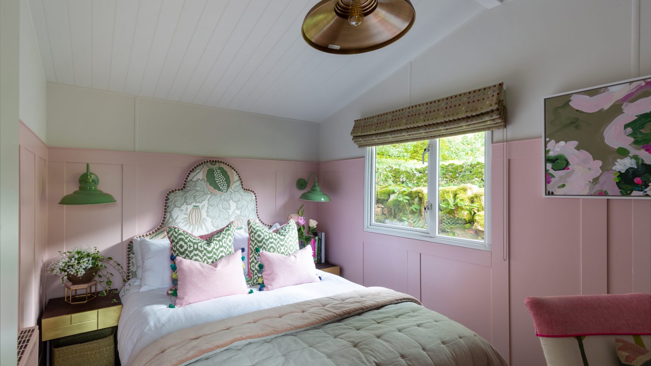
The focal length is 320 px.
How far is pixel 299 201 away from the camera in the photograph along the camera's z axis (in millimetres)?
4004

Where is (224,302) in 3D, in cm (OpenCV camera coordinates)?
(-71, 85, 228)

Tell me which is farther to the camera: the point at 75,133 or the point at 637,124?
the point at 75,133

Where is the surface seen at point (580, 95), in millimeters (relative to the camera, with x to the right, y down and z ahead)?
(1528, -525, 1937)

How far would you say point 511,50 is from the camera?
230 cm

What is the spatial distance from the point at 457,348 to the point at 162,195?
274 cm

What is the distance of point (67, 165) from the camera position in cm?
264

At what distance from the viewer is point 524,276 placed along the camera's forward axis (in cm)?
220

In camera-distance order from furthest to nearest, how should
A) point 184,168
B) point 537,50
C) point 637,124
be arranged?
point 184,168 > point 537,50 > point 637,124

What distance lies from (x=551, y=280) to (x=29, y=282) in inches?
131

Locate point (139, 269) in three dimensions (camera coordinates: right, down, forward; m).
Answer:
(-1.57, 0.73, 2.73)

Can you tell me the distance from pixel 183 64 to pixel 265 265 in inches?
69.7

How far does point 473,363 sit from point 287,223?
1966 millimetres

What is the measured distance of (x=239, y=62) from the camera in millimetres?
2691

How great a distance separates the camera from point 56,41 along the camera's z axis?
7.11ft

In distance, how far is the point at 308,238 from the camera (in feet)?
12.5

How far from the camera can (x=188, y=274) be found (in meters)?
2.33

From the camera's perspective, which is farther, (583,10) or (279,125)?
(279,125)

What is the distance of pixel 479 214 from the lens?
2525 millimetres

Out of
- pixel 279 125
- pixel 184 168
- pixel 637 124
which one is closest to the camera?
pixel 637 124

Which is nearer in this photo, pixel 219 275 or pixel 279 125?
pixel 219 275

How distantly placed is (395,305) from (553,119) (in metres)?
1.57

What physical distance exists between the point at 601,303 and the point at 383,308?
113cm
